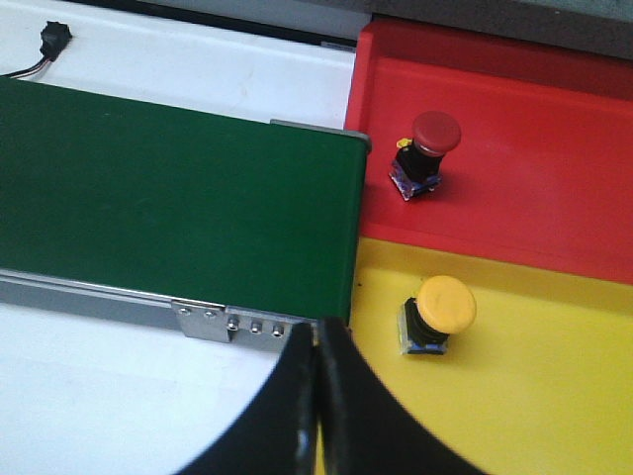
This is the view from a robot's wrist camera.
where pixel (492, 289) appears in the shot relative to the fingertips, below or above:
above
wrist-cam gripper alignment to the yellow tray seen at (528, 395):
151 mm right, 168 mm down
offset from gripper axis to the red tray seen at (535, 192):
196 mm right, 57 mm down
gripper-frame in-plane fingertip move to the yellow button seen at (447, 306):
80 mm right, 85 mm down
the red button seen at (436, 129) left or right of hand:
right
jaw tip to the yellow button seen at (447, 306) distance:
210 mm
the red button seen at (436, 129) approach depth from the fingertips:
277 mm
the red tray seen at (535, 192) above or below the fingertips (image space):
above
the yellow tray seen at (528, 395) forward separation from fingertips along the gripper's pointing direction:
193 mm
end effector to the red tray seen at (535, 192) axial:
331 mm
